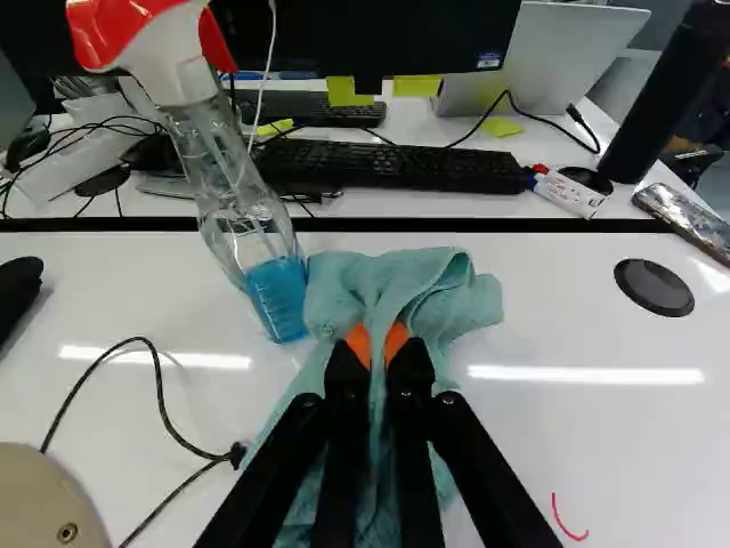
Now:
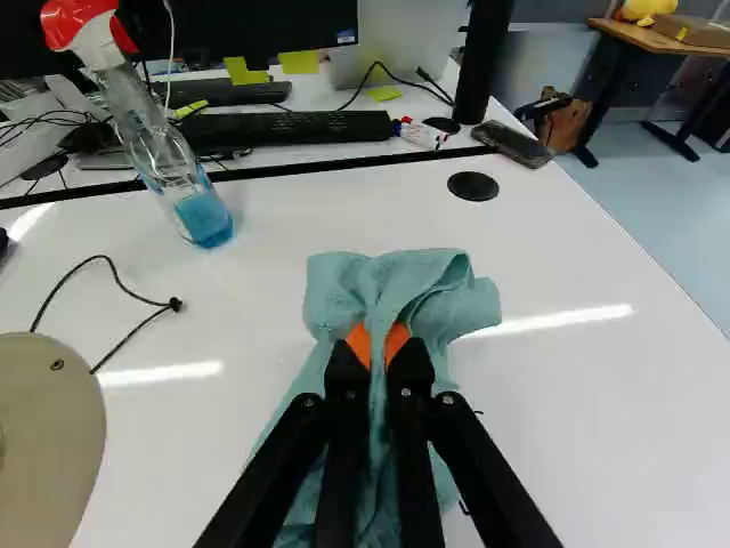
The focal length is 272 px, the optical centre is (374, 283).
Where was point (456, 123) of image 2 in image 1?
[605, 179]
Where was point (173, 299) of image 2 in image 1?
[235, 447]
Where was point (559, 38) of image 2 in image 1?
hidden
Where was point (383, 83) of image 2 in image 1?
[501, 115]
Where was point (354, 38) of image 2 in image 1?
[498, 62]
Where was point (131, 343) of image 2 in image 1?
[171, 513]
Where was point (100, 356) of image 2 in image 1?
[127, 528]
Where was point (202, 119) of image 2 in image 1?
[287, 145]
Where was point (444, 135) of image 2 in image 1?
[599, 198]
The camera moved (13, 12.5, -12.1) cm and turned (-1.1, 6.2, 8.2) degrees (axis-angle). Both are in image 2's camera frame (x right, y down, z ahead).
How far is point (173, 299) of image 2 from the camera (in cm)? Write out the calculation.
Same point in image 1: (235, 447)
Lens distortion: small
Without the rotation = (235, 447) rotated by (1.1, -6.2, -8.2) degrees = (224, 470)
Parallax in y = 470 - 299 = 171 px
Pixels from centre = 470 - 283 = 187 px
Depth = (focal length * move down - pixels from centre * move ahead) / parallax = (272 * 12.5 - 187 * (-12.1)) / 171 = (3400 - (-2262.7)) / 171 = 5662.7 / 171 = 33.1 cm
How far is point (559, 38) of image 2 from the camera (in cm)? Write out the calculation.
Same point in image 1: hidden, so can't triangulate
Depth ≈ 169.5 cm
